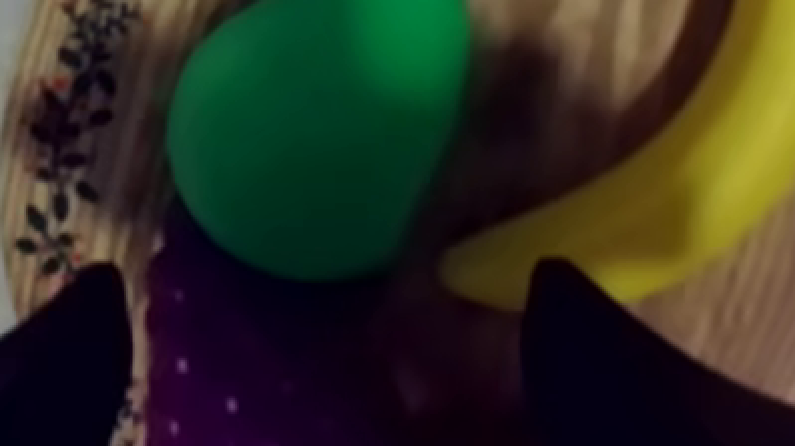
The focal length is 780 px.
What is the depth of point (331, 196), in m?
0.161
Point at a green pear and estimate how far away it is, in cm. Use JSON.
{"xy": [313, 126], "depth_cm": 15.6}
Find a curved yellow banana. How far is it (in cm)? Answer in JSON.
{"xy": [752, 116], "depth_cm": 15.3}
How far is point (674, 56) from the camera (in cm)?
18.7
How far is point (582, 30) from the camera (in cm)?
19.0
